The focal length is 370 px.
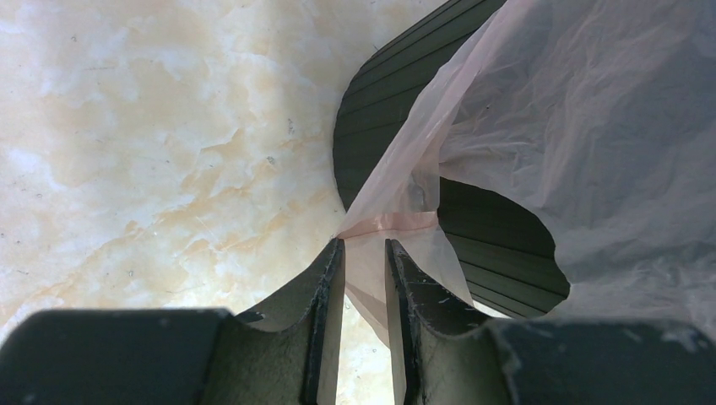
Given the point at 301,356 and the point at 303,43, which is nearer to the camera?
the point at 301,356

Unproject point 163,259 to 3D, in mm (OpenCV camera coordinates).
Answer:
(-115, 33, 208)

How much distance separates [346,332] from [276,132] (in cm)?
15.3

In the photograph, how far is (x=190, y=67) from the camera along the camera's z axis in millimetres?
209

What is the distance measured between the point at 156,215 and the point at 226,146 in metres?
0.056

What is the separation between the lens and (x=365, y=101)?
0.223 metres

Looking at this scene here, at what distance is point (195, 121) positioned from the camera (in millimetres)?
212

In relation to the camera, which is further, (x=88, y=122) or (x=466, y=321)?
(x=88, y=122)

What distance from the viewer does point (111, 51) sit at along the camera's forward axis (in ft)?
0.624

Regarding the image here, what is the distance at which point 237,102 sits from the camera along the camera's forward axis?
22.3 centimetres

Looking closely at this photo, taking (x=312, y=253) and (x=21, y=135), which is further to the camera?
(x=312, y=253)

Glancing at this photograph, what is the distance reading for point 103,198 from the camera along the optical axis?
0.630 feet

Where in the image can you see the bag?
[591, 126]

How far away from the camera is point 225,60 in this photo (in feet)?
0.718

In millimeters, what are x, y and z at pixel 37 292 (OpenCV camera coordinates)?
(-163, 45, 181)

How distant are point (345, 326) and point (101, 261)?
16.0 cm

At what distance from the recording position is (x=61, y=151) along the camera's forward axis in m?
0.182

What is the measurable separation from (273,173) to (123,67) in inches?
3.86
